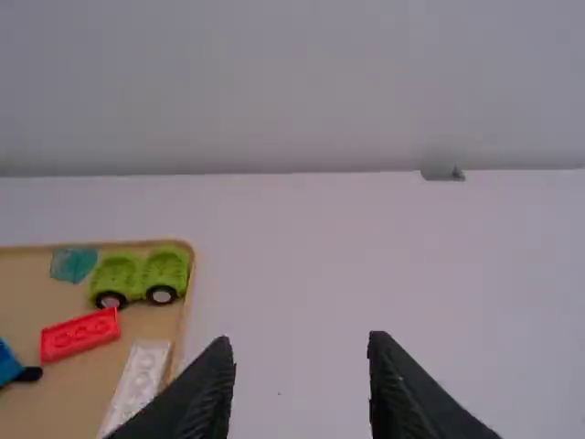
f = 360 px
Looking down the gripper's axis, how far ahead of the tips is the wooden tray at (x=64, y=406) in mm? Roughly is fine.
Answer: About 118 millimetres
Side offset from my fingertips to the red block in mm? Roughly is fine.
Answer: 200 millimetres left
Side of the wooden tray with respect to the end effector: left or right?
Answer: Left
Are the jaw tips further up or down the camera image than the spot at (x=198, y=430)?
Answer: Up
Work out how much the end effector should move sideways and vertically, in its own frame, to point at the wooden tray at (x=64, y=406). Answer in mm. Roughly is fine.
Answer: 188 millimetres left; 182 millimetres down
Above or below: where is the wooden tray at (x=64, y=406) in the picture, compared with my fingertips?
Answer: Below
